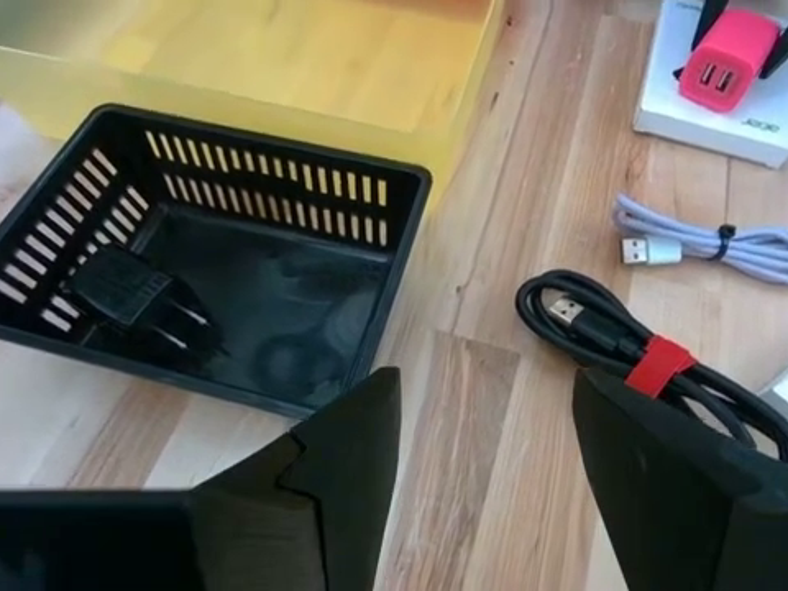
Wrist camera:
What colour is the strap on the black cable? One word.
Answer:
Red
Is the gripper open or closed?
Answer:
The gripper is open.
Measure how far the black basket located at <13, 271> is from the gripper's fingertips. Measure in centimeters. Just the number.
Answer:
20.5
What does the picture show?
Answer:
A gripper is over a wooden surface with a black basket holding a plug adapter, two bundled USB cables, a pink charger on a white box and a yellowish translucent container.
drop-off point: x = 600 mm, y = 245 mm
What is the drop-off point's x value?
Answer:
The drop-off point's x value is 600 mm.
